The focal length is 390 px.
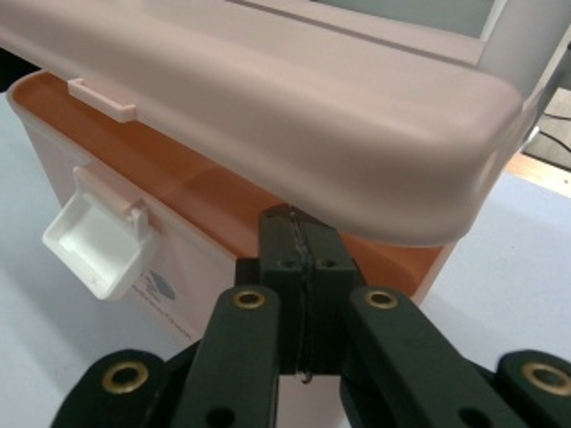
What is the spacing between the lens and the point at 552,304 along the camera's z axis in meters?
0.275

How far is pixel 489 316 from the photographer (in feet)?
0.865

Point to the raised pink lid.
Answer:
(256,107)

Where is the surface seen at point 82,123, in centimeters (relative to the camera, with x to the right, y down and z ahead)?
(-9.1, -4.1, 16.8)

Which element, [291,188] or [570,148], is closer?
[291,188]

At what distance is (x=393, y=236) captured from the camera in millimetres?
75

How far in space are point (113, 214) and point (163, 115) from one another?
0.062m

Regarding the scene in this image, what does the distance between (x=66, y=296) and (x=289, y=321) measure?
0.225m

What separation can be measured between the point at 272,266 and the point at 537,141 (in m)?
1.902

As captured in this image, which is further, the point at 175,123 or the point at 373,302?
the point at 175,123

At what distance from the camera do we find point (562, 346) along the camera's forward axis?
252 millimetres

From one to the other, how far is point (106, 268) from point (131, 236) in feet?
0.056

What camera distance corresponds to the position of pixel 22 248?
0.888 feet

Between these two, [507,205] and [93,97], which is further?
[507,205]

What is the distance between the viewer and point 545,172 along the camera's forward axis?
423 millimetres

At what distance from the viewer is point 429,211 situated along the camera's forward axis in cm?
7.2

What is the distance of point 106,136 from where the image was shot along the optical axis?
16.1 cm

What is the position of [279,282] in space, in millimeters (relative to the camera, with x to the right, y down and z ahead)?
(-1, 14, 78)
